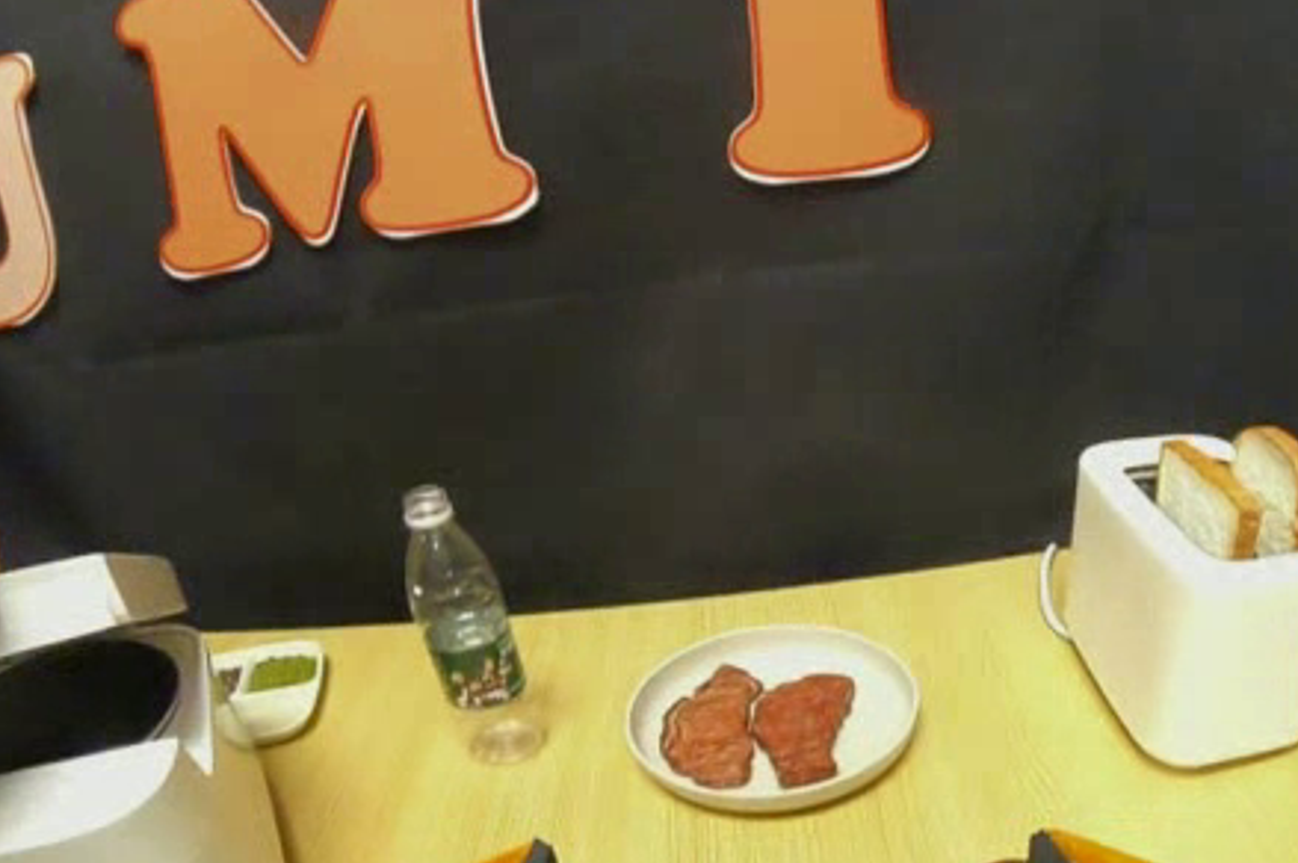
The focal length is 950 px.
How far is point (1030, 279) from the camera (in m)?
0.779
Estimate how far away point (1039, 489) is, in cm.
85.9
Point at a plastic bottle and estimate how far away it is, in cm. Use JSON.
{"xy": [447, 574], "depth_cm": 60.1}
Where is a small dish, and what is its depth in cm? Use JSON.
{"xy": [787, 648], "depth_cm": 73.0}
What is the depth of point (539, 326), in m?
0.783
